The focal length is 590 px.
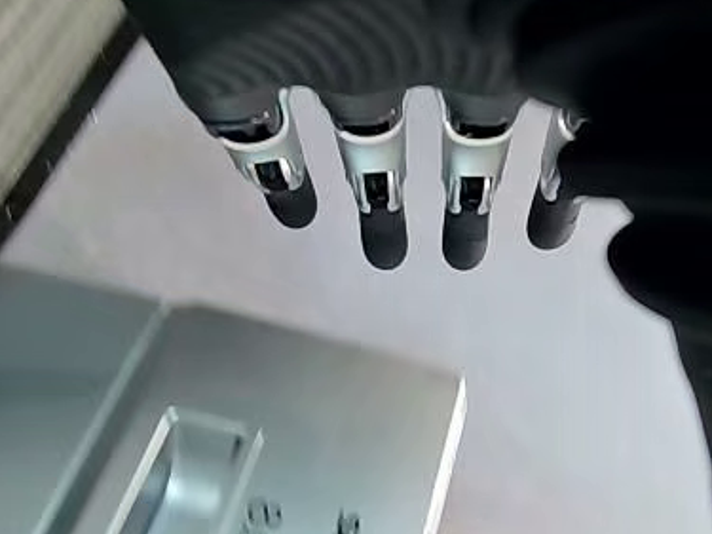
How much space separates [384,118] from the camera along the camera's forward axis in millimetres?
132

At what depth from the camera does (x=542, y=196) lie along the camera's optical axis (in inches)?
5.68

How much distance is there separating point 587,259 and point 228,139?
694 mm

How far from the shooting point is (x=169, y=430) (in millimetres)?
220

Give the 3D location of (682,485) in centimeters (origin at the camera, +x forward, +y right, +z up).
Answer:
(63.4, 38.4, -25.6)

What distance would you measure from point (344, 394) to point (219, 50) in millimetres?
157

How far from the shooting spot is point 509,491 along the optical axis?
2.091 feet

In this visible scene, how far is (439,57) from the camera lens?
8.1 centimetres

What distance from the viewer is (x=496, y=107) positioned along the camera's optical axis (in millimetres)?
110

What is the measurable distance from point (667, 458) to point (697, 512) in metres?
0.068

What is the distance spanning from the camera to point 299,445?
0.217 metres

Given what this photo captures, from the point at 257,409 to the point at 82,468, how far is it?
0.200 feet

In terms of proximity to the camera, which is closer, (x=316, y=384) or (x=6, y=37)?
(x=316, y=384)

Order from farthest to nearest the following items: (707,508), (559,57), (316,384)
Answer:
1. (707,508)
2. (316,384)
3. (559,57)

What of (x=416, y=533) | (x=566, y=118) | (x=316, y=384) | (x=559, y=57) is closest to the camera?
(x=559, y=57)

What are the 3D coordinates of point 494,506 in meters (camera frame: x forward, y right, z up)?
(0.631, 0.155, -0.270)

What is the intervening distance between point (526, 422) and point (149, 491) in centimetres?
54.1

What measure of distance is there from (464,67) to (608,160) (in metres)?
0.026

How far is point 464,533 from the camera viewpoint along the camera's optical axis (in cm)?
62.2

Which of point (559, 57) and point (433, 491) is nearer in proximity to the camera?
point (559, 57)

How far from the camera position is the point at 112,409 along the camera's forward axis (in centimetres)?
22.4

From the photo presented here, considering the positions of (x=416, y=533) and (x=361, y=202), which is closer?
(x=361, y=202)

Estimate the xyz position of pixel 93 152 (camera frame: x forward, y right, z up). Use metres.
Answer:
(0.801, -0.314, 0.134)
